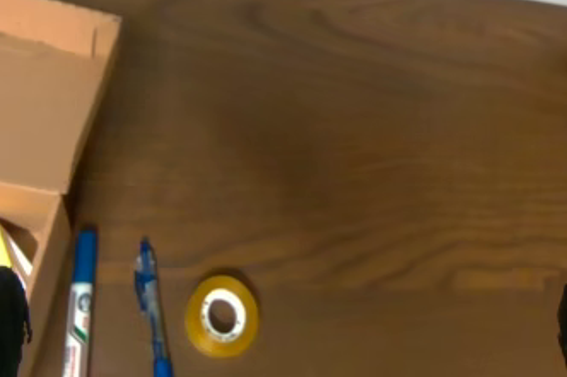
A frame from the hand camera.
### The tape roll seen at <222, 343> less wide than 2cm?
No

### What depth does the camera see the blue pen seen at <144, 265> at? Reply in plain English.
The blue pen seen at <144, 265> lies at roughly 42.8cm from the camera.

